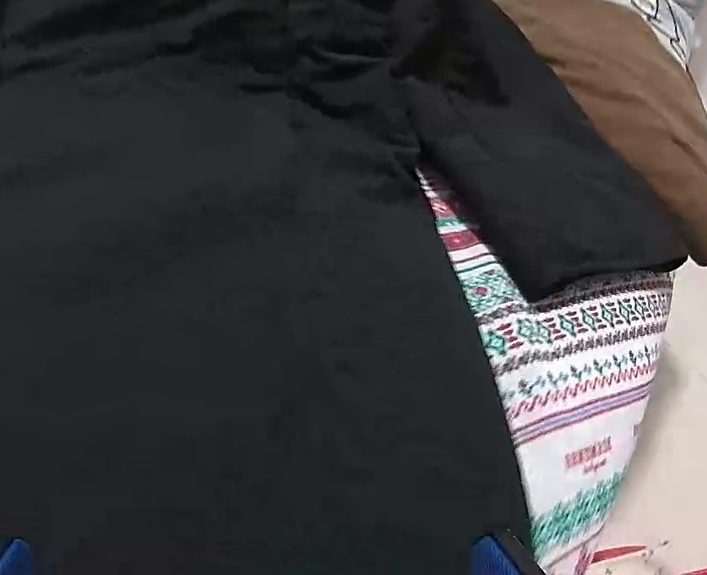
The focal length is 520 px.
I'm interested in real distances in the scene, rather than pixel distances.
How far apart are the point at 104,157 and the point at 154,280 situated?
0.095 metres

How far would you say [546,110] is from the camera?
366 millimetres

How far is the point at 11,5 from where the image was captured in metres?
0.312

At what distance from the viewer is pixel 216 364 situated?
0.184 m

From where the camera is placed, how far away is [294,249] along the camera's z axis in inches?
9.01

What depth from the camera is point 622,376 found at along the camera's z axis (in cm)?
25.3

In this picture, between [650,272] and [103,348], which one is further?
[650,272]

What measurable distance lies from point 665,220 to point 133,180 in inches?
13.82

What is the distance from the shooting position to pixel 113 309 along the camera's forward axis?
18.9cm

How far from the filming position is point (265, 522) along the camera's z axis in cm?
15.1

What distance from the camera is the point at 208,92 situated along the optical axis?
0.304 m

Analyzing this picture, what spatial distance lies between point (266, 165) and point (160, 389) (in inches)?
5.35

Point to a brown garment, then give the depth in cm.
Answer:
(617, 89), 41.0 cm

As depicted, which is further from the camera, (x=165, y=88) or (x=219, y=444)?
(x=165, y=88)

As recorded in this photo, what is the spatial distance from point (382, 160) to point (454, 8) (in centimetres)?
17.0

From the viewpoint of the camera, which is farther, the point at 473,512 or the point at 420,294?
the point at 420,294

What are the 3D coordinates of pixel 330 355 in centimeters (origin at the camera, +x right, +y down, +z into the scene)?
(-0.9, 2.6, 19.8)

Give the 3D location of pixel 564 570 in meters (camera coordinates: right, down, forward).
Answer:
(0.094, 0.111, 0.182)
